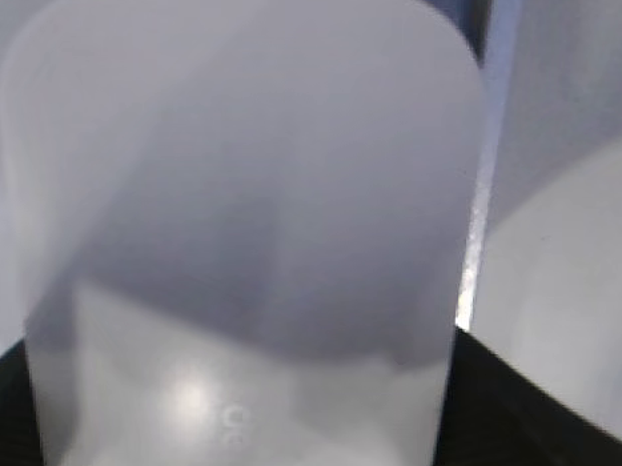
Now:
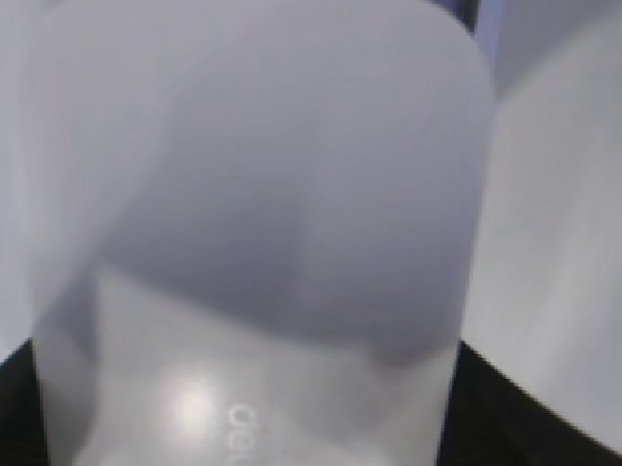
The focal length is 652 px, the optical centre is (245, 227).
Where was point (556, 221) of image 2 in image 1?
[606, 193]
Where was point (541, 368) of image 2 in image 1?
[584, 372]
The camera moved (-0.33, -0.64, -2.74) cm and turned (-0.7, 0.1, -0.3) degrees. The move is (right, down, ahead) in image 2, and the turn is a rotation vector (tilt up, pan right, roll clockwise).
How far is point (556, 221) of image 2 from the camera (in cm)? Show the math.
Same point in image 1: (606, 193)
Lens distortion: small
With the camera's turn undone = (606, 193) rotated by (0.7, -0.1, 0.3) degrees = (605, 187)
Shift in x = 605 − 556 = 49 px
Pixels from centre = 605 − 245 = 360 px
Depth = (focal length × move right − pixels from centre × move ahead) / shift = (652 × (-0.33) − 360 × (-2.74)) / 49 = (-215.16 − (-986.4)) / 49 = 771.24 / 49 = 15.7 cm
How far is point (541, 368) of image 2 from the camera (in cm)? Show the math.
Same point in image 1: (584, 372)
Lens distortion: small
With the camera's turn undone = (584, 372) rotated by (0.7, -0.1, 0.3) degrees = (581, 365)
Shift in x = 581 − 541 = 40 px
Pixels from centre = 581 − 245 = 336 px
Depth = (focal length × move right − pixels from centre × move ahead) / shift = (652 × (-0.33) − 336 × (-2.74)) / 40 = (-215.16 − (-920.64)) / 40 = 705.48 / 40 = 17.6 cm
